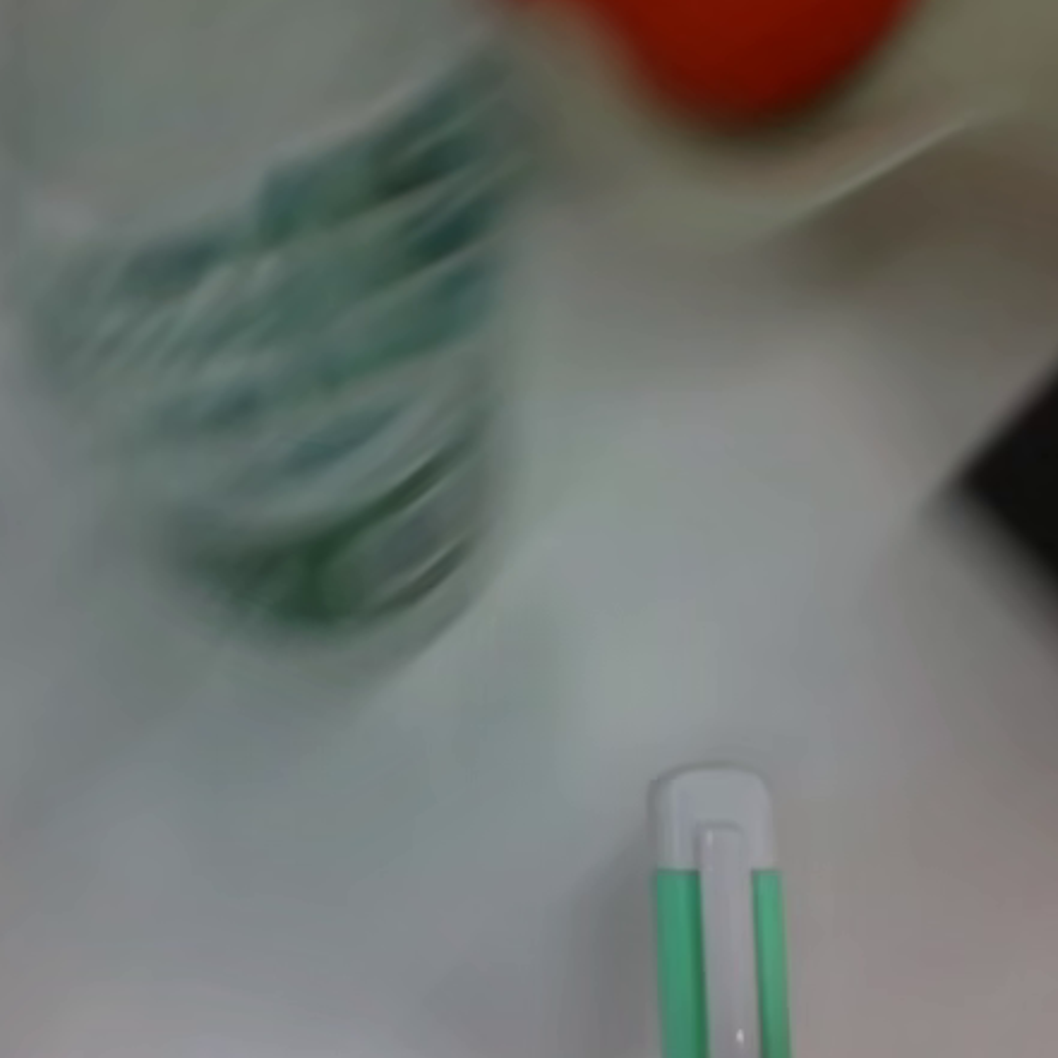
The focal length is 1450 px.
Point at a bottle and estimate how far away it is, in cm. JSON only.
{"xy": [245, 171], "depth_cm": 28.2}
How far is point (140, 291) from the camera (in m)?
0.276
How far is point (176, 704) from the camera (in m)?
0.254
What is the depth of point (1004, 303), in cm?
26.3
